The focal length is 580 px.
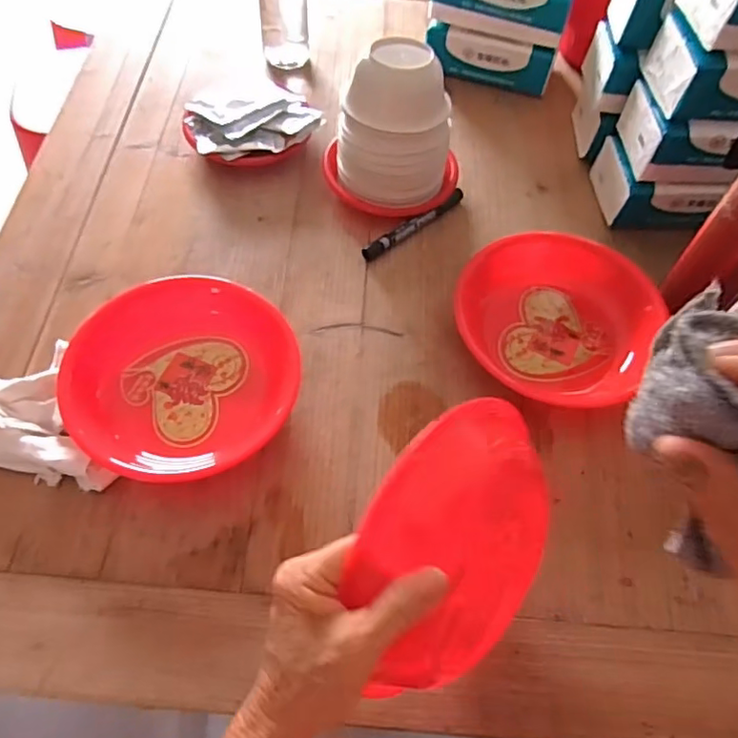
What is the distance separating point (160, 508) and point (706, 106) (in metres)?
0.578

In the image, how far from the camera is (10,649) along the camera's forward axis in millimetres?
395

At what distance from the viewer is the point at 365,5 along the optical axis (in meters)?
0.842

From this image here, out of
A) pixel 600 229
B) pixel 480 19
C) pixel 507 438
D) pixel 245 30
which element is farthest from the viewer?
pixel 245 30

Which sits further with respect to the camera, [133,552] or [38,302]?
[38,302]

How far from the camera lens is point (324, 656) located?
267 millimetres

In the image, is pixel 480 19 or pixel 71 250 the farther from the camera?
pixel 480 19

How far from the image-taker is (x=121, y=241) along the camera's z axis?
60.1 cm

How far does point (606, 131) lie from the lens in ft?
2.108

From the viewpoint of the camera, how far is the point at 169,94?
72.8 cm

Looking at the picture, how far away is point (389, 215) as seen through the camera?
631 mm

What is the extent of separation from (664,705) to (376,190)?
20.19 inches

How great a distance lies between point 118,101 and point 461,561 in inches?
27.25

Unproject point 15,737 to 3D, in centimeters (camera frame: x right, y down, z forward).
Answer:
(-68.6, 71.5, 106.1)

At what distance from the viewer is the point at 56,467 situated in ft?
1.468

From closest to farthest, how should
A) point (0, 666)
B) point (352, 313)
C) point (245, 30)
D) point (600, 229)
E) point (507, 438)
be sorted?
point (507, 438) < point (0, 666) < point (352, 313) < point (600, 229) < point (245, 30)

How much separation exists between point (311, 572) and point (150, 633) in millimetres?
205

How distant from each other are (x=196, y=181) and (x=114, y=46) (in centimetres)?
28.4

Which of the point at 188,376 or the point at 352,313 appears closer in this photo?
the point at 188,376

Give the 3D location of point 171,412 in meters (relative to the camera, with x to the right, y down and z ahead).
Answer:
(-0.169, 0.038, 0.491)

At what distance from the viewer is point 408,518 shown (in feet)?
0.947

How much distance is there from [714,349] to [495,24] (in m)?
0.665

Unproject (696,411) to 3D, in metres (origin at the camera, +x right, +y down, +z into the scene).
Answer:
(0.097, 0.013, 0.174)
